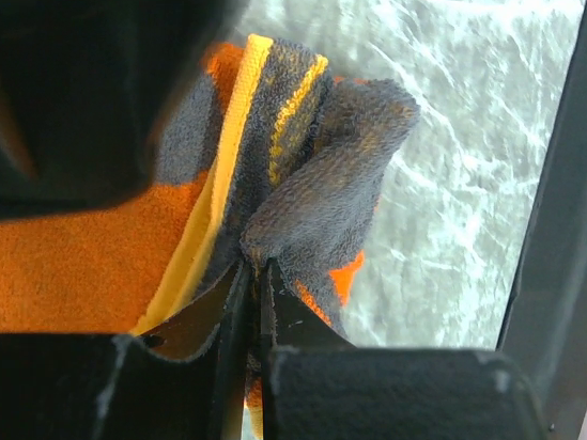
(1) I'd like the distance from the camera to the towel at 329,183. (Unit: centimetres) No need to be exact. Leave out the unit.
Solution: 13
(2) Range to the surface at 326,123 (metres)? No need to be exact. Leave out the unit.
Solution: 0.14
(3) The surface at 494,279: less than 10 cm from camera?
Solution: Nope
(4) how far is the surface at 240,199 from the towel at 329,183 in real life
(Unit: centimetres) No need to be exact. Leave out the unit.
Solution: 3
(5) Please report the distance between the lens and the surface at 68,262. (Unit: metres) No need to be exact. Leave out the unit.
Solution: 0.13
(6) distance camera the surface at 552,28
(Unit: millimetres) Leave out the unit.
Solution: 215
